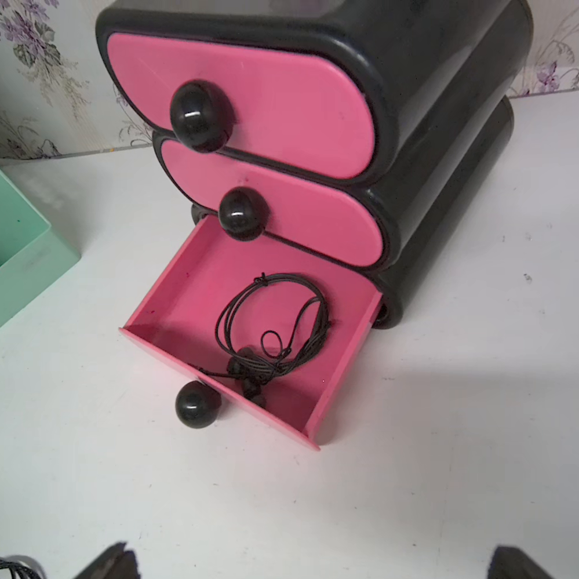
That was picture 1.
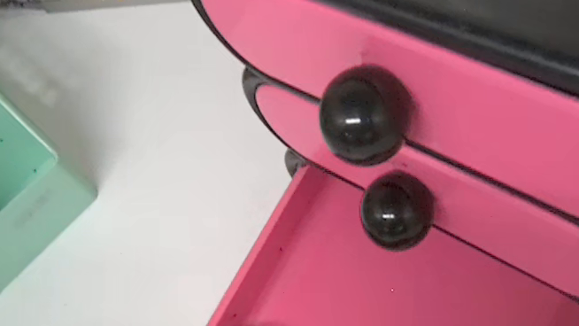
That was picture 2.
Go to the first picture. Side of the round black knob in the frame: left.
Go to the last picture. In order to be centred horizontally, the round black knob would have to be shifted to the left.
